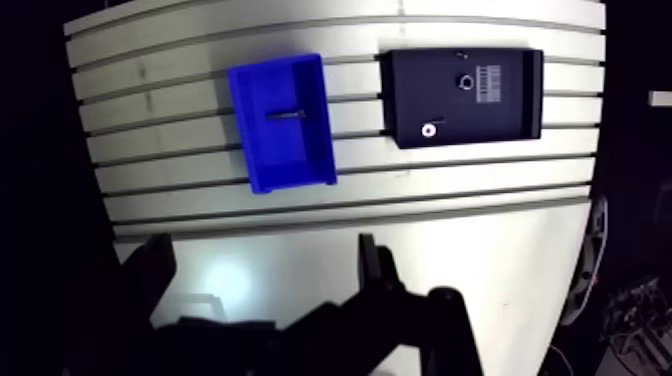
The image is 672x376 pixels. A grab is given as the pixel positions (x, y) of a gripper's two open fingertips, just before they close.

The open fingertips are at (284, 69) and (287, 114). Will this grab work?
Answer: No

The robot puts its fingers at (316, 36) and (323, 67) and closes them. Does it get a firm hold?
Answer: No

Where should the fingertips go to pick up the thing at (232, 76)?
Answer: [[305, 130], [348, 129]]

